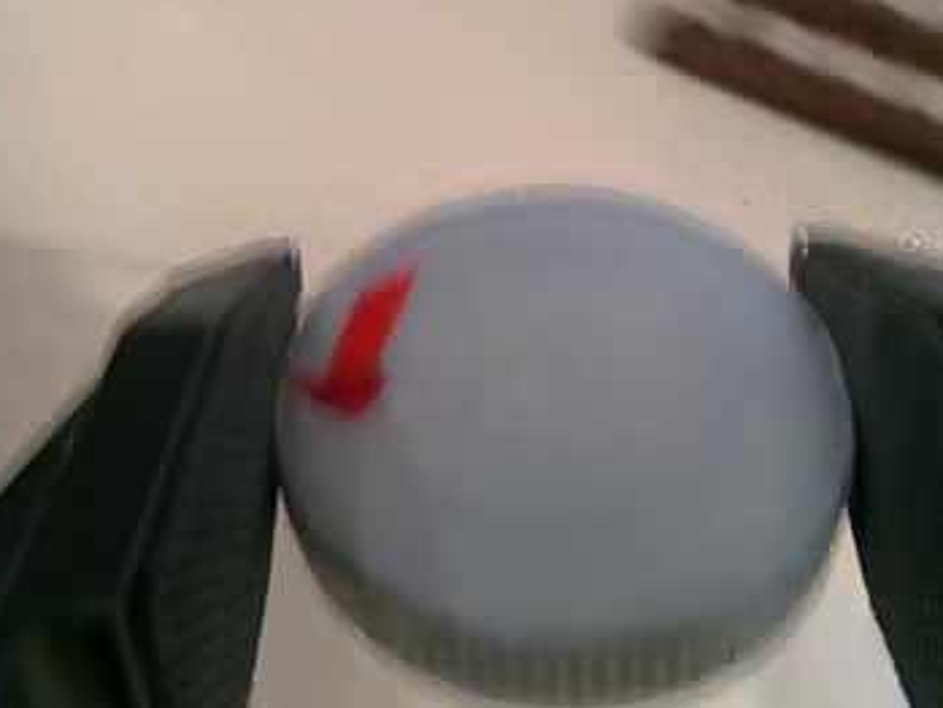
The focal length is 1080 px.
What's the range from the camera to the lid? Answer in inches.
Approx. 3.2 inches.

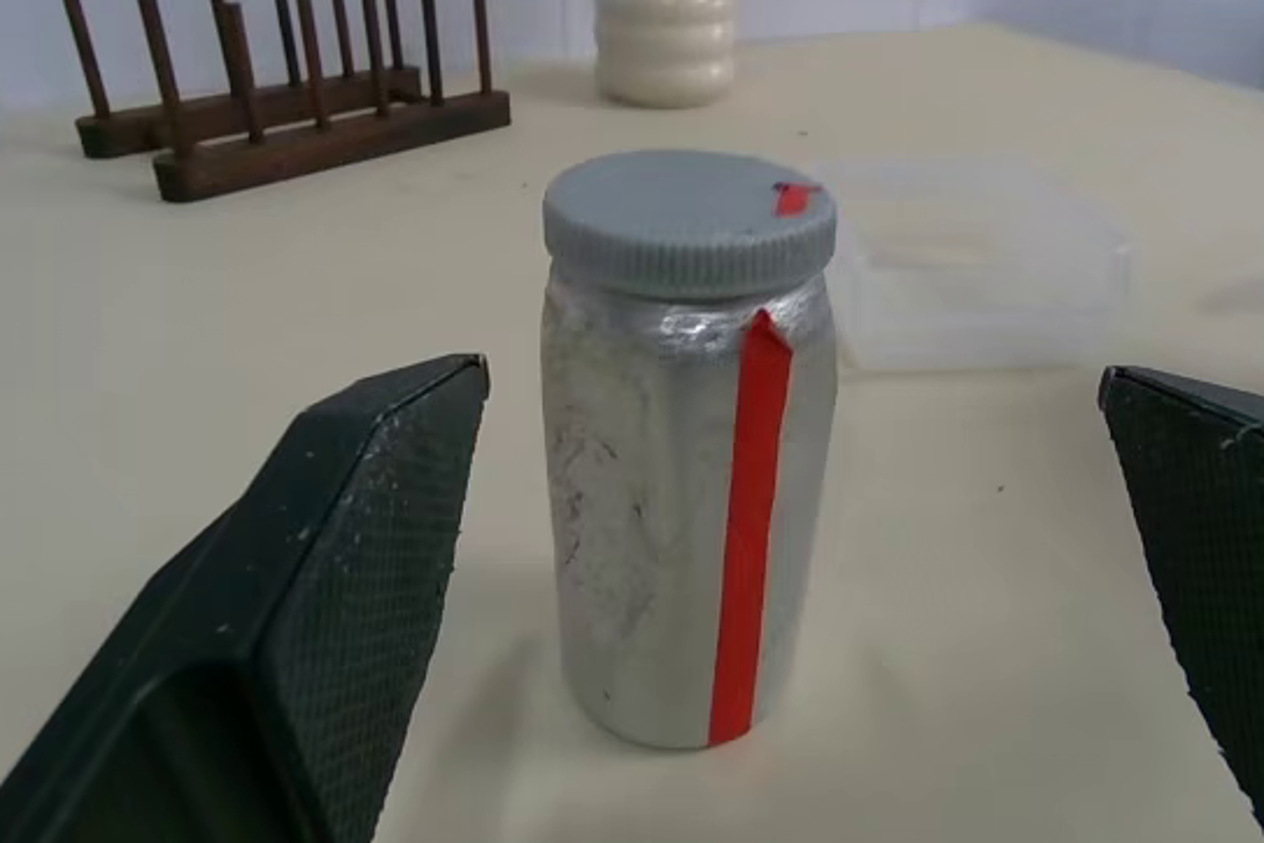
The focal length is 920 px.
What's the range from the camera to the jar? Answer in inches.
Approx. 5.6 inches.

